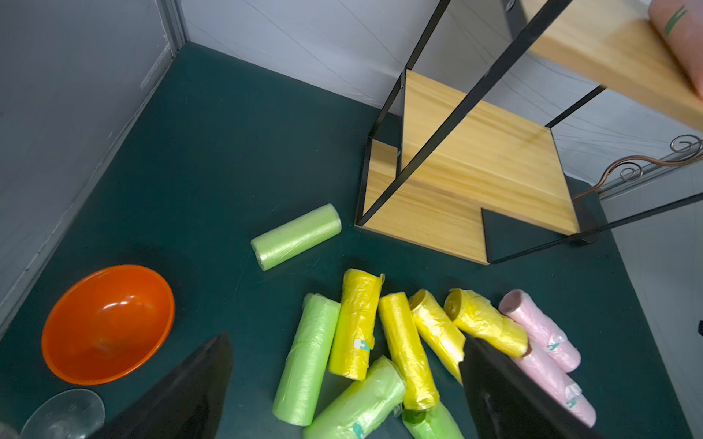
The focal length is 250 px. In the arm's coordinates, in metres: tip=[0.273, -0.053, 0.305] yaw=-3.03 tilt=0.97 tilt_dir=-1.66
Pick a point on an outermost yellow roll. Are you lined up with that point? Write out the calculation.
Outermost yellow roll: at (408, 357)
Where the gripper would land if lowered straight down: (291, 348)
Error right in the picture: about 0.159 m
Error up in the picture: about -0.011 m
Picture right, in the arm's axes = (cos(yaw), sin(yaw)) = (cos(-3.03), sin(-3.03)) = (-0.994, -0.111)
Picture up, in the arm's axes = (-sin(yaw), cos(yaw)) = (0.111, -0.994)
Move = error right * picture right + error up * picture up = 0.159 * (-0.994, -0.111) + (-0.011) * (0.111, -0.994) = (-0.159, -0.007) m
New position = tip + move = (0.273, -0.053) + (-0.159, -0.007) = (0.114, -0.060) m
Length of the move = sqrt((-0.159)^2 + (-0.007)^2) = 0.159 m
Lined up (within 0.02 m)? 0.159 >= 0.02, so no
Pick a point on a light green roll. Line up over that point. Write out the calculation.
Light green roll: at (306, 361)
Where the gripper would land if lowered straight down: (291, 348)
Error right in the picture: about 0.020 m
Error up in the picture: about -0.014 m
Picture right, in the arm's axes = (cos(yaw), sin(yaw)) = (cos(-3.03), sin(-3.03)) = (-0.994, -0.111)
Picture up, in the arm's axes = (-sin(yaw), cos(yaw)) = (0.111, -0.994)
Move = error right * picture right + error up * picture up = 0.020 * (-0.994, -0.111) + (-0.014) * (0.111, -0.994) = (-0.021, 0.012) m
New position = tip + move = (0.273, -0.053) + (-0.021, 0.012) = (0.252, -0.041) m
Length of the move = sqrt((-0.021)^2 + 0.012^2) = 0.024 m
Lined up to begin with (within 0.02 m)? 0.024 >= 0.02, so no
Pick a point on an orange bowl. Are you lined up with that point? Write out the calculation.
Orange bowl: at (108, 325)
Where the gripper would land if lowered straight down: (291, 348)
Error right in the picture: about -0.211 m
Error up in the picture: about 0.024 m
Picture right, in the arm's axes = (cos(yaw), sin(yaw)) = (cos(-3.03), sin(-3.03)) = (-0.994, -0.111)
Picture up, in the arm's axes = (-sin(yaw), cos(yaw)) = (0.111, -0.994)
Move = error right * picture right + error up * picture up = -0.211 * (-0.994, -0.111) + 0.024 * (0.111, -0.994) = (0.212, 0.000) m
New position = tip + move = (0.273, -0.053) + (0.212, 0.000) = (0.485, -0.053) m
Length of the move = sqrt(0.212^2 + 0.000^2) = 0.212 m
Lined up (within 0.02 m)? 0.212 >= 0.02, so no
